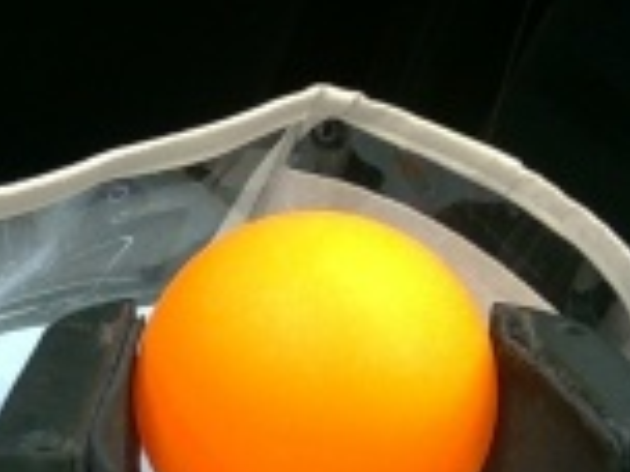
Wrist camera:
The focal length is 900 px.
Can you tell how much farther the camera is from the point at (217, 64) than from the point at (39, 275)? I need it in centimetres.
99.5 cm.
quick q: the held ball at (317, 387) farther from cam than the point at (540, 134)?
No.
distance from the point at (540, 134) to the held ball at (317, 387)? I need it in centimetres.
145.0 cm.
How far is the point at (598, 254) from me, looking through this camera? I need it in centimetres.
28.8 cm.
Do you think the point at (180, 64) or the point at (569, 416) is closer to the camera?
The point at (569, 416).
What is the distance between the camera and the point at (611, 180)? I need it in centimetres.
153.8 cm.
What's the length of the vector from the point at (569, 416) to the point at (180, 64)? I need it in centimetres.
120.2 cm.
